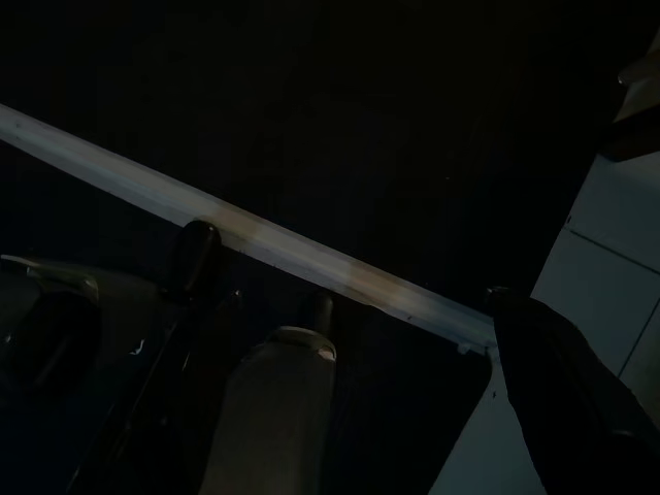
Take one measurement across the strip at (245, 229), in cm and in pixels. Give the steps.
True size ≈ 6.1 cm
Edge pixels: (237, 249), (252, 214)
Size in the image = √((252 - 237)² + (249 - 214)²) = 38 px
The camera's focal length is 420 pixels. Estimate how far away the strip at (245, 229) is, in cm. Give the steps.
Distance = focal length · true size / size in the image = 420 · 6.1 / 38 = 67.4 cm
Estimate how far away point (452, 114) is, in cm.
67.1
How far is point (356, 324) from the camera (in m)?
0.66
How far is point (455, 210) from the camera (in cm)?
66.9
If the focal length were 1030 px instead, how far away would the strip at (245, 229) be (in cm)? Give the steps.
Distance = focal length · true size / size in the image = 1030 · 6.1 / 38 = 165.3 cm
